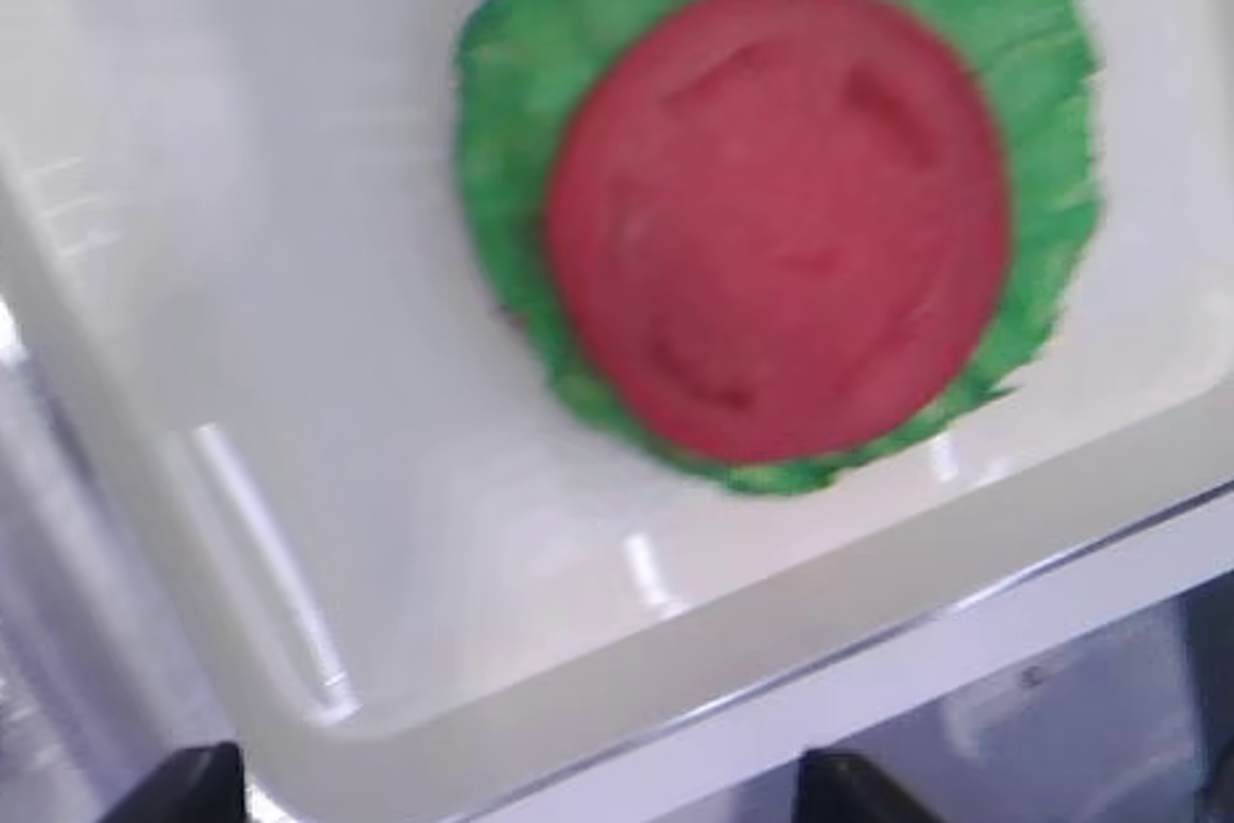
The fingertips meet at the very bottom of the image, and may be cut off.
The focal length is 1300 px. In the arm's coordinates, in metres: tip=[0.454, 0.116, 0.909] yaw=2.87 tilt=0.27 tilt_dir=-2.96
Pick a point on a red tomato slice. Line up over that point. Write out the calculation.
Red tomato slice: at (781, 211)
Going straight down, the gripper lands at: (348, 476)
Error right in the picture: about 0.069 m
Error up in the picture: about 0.048 m
Picture right, in the arm's axes = (cos(yaw), sin(yaw)) = (cos(2.87), sin(2.87)) = (-0.963, 0.268)
Picture up, in the arm's axes = (-sin(yaw), cos(yaw)) = (-0.268, -0.963)
Move = error right * picture right + error up * picture up = 0.069 * (-0.963, 0.268) + 0.048 * (-0.268, -0.963) = (-0.079, -0.028) m
Goal = tip + move = (0.454, 0.116) + (-0.079, -0.028) = (0.375, 0.088) m
Length of the move = sqrt((-0.079)^2 + (-0.028)^2) = 0.084 m
Lined up already (within 0.02 m)? 0.084 >= 0.02, so no
